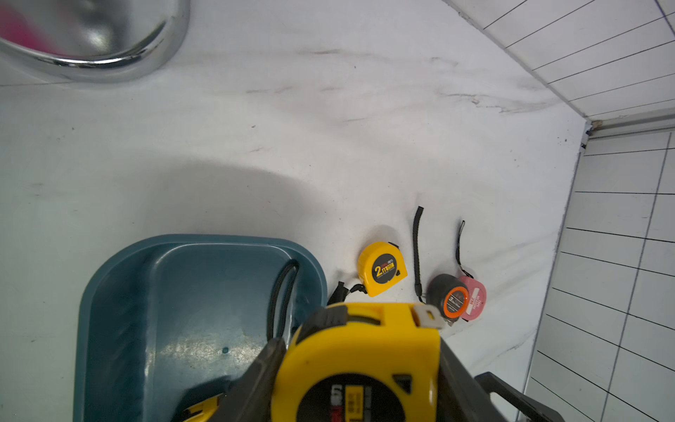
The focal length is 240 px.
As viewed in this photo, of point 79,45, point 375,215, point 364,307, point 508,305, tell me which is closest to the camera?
point 364,307

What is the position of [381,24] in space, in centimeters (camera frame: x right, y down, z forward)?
(4.3, -20.5, 27.7)

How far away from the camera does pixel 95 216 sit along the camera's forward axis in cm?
19.3

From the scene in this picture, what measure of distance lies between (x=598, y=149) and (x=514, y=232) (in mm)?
306

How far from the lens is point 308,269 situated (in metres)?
0.231

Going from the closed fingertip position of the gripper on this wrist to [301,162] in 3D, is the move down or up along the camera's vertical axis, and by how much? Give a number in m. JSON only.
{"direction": "up", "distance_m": 0.100}

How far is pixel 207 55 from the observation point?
212mm

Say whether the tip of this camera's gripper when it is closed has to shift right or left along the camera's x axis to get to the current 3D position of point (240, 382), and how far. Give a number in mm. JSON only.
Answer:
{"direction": "left", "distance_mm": 31}

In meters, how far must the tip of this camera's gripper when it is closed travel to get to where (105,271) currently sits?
0.165

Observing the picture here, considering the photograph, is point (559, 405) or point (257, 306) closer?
point (257, 306)

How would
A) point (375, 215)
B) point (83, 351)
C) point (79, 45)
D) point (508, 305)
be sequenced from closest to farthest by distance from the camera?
point (83, 351) < point (79, 45) < point (375, 215) < point (508, 305)

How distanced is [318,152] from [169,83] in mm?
142

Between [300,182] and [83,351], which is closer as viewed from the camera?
[83,351]

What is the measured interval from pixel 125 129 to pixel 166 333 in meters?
0.174

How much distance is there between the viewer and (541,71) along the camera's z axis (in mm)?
405

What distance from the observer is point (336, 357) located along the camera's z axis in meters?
0.070

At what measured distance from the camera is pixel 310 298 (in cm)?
23.6

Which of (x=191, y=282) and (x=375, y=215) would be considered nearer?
(x=191, y=282)

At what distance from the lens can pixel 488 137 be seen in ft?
1.217

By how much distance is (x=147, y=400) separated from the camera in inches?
8.69

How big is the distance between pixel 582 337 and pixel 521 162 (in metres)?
0.361

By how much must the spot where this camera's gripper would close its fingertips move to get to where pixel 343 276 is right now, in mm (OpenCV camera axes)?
(-2, 26, 197)

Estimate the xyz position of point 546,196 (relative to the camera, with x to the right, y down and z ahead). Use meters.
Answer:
(0.388, -0.026, 0.455)

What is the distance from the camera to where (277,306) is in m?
0.261

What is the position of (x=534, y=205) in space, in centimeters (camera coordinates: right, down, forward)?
(35.4, -0.9, 44.2)

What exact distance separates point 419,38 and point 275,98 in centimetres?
20.2

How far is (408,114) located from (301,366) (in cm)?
30.0
